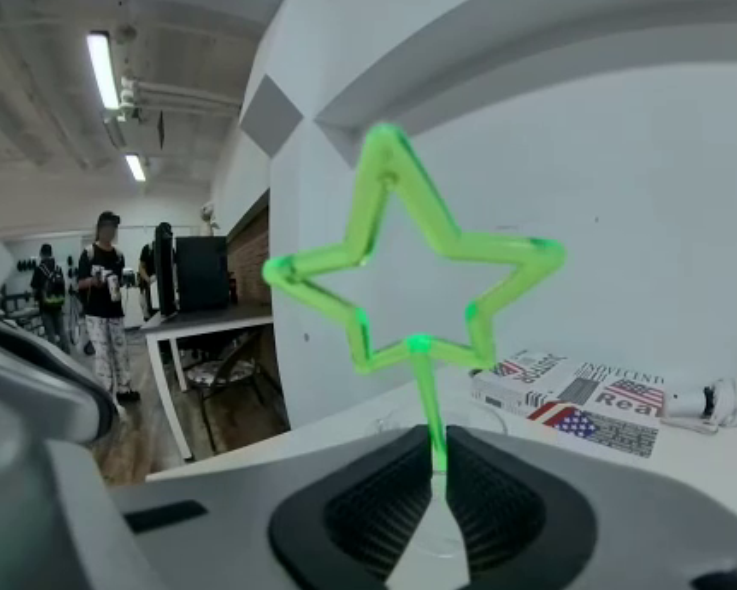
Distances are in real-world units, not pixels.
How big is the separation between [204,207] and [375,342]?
6.119 feet

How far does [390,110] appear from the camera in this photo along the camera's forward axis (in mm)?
724

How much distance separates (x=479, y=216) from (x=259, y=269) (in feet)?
6.759

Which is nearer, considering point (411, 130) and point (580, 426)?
point (580, 426)

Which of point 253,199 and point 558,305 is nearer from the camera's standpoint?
point 558,305

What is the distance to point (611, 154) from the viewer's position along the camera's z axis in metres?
0.277

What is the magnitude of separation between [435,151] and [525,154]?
250 millimetres

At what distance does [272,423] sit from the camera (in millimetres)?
1713

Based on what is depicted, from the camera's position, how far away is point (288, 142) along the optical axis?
0.949 meters

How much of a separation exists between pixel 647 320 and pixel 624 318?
38 millimetres

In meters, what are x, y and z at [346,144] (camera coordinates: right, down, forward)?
(-0.100, -0.545, 0.888)

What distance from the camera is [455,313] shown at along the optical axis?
58.8 cm

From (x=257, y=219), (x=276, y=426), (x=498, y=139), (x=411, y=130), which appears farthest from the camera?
(x=257, y=219)

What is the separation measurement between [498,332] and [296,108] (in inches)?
37.10

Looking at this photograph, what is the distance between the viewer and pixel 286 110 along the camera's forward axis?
2.712 feet

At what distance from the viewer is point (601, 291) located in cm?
31.9

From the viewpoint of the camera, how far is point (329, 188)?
0.873 m

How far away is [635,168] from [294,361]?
3.651 ft

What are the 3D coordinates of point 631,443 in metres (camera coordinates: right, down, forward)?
(0.272, 0.165, 0.159)

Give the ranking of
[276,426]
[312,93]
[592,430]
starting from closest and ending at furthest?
[592,430]
[312,93]
[276,426]

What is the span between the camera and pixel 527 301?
1.431ft

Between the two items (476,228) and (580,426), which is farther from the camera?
(476,228)

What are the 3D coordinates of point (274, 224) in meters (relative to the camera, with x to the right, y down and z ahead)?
(-0.397, -0.288, 1.076)
